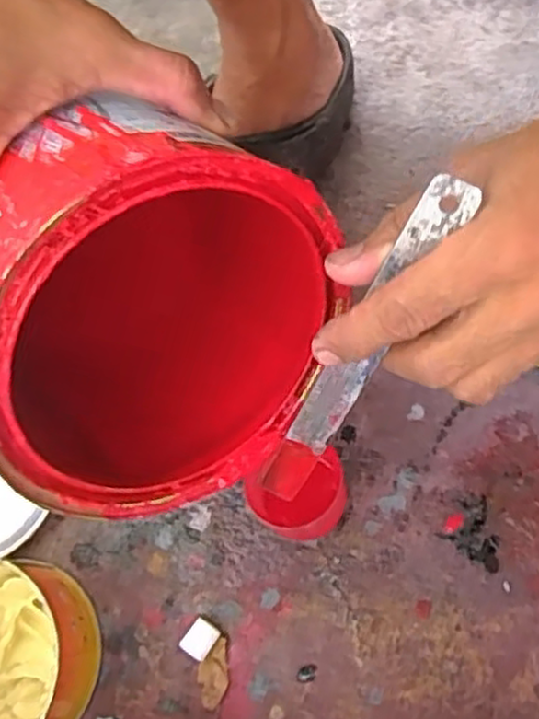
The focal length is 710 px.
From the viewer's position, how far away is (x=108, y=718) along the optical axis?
0.466 metres

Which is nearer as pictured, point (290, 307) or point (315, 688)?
point (290, 307)

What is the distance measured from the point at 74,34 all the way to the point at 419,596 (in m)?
0.373

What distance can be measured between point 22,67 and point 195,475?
0.186 metres

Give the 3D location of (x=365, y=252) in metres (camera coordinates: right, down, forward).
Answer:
(0.038, -0.042, 0.274)

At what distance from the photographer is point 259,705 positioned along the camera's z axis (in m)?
0.453

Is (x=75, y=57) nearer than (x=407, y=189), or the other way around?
(x=75, y=57)

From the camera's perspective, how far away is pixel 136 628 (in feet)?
1.571

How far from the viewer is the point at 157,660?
46.9 centimetres

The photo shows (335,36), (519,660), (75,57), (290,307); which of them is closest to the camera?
(75,57)

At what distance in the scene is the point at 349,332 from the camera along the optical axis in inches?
10.93

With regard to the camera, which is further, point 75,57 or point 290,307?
point 290,307

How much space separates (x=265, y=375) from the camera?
356 mm

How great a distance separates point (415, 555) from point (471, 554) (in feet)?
0.121

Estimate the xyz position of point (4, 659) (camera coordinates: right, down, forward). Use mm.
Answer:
(-153, 175, 444)

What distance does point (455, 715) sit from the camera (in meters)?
0.434

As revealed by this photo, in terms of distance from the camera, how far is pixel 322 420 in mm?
334

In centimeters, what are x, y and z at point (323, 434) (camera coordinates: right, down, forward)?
(2.7, 3.5, 33.8)

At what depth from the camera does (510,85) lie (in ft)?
1.836

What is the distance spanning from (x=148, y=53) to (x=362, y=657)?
1.203 feet

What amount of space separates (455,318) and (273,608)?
0.279m

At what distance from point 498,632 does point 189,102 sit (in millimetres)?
364

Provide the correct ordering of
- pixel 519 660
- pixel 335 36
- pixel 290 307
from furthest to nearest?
1. pixel 335 36
2. pixel 519 660
3. pixel 290 307
